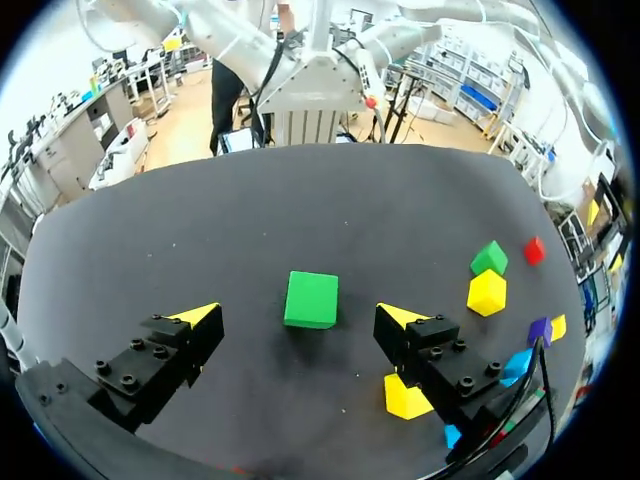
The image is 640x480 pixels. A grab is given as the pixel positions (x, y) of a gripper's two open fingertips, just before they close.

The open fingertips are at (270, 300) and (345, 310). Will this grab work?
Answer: Yes

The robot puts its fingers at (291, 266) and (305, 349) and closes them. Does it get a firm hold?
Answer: Yes

